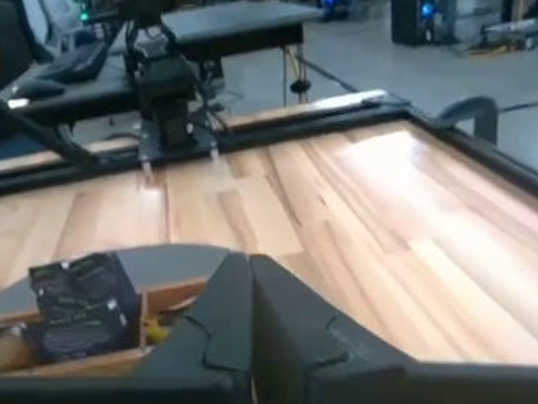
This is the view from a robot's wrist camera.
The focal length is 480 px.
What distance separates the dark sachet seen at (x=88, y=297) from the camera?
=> 33.8 cm
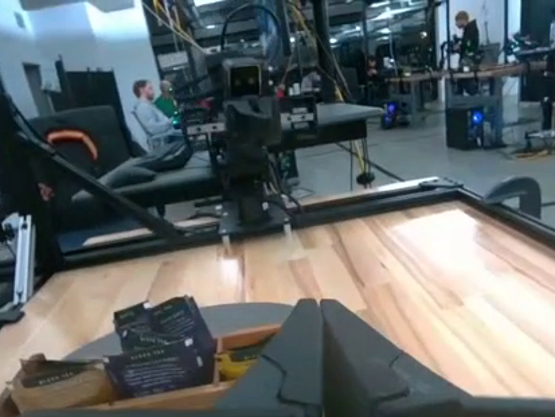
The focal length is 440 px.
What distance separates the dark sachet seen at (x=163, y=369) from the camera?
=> 32.1 cm
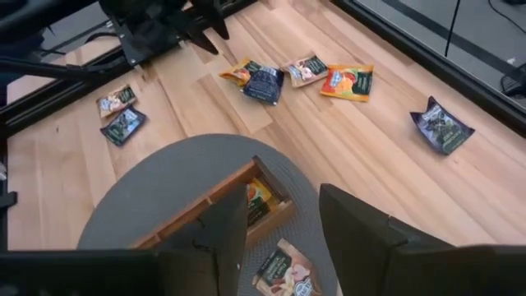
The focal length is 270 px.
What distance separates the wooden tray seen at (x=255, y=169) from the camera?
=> 35.3 cm
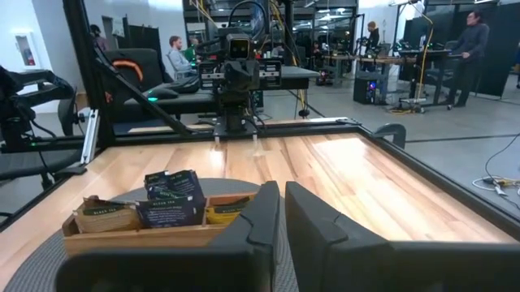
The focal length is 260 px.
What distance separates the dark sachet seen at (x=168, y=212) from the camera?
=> 31.4 cm
